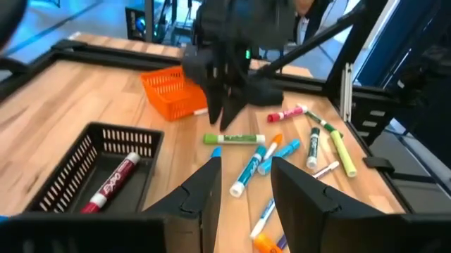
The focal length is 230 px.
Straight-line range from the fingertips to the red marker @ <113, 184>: 10.3 inches.
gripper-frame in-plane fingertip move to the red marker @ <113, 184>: Left 6.5 inches and down 4.7 inches.
